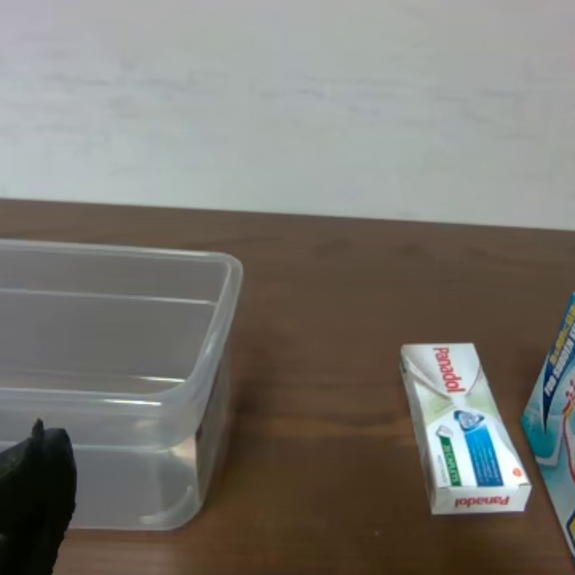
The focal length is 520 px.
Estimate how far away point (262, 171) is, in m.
0.591
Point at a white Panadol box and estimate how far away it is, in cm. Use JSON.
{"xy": [478, 479], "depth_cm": 27.1}
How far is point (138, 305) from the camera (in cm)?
32.7
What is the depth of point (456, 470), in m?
0.274
